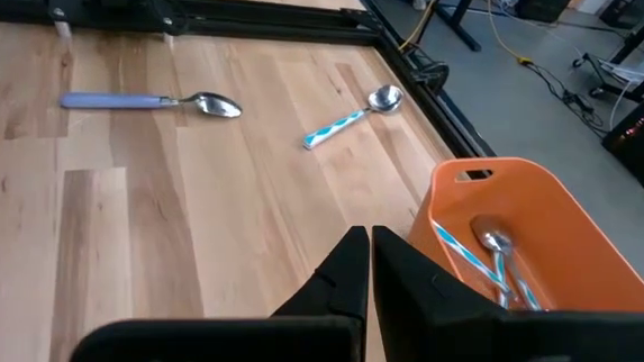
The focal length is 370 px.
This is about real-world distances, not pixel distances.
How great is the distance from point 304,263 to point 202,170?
0.13m

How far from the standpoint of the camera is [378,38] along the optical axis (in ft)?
1.91

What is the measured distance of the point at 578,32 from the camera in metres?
3.95

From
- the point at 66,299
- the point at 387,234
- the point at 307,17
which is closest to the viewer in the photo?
the point at 387,234

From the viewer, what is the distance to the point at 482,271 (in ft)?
1.07

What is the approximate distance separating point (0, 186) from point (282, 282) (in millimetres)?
225

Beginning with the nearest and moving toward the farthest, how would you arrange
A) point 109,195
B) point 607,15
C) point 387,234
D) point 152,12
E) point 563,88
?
point 387,234 < point 109,195 < point 152,12 < point 563,88 < point 607,15

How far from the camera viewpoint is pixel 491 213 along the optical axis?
14.94 inches

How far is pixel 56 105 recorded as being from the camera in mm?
346

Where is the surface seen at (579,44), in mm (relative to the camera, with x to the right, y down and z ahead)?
(2720, -1444, 3702)

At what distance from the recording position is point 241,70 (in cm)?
45.4

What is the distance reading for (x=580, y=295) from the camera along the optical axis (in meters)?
0.31

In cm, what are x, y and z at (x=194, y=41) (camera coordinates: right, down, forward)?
(-16.2, -17.9, 47.0)

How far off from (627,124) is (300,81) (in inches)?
108.85

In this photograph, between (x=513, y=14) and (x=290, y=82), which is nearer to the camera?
(x=290, y=82)

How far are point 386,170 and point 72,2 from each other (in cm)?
39.5

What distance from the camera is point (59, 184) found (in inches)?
11.58

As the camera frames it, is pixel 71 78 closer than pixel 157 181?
No

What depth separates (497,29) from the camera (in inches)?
131.00

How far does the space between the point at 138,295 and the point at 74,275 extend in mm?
45

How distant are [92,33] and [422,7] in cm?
318.9

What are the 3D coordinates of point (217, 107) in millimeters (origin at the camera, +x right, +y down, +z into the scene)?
(-110, -78, 390)
